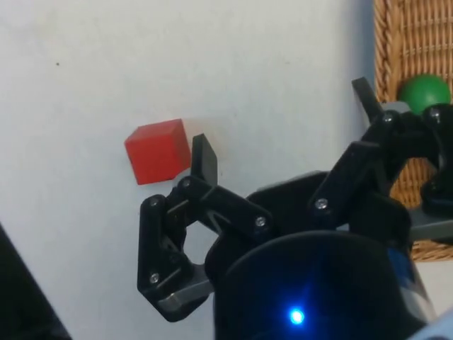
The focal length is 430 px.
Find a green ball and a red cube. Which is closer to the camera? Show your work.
Green ball: at (424, 93), depth ≈ 36.8 cm
Red cube: at (156, 150), depth ≈ 42.0 cm
Comparison: 36.8 < 42.0
Closer: green ball
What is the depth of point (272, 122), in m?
0.447
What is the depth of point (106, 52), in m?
0.437
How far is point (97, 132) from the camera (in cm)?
47.4
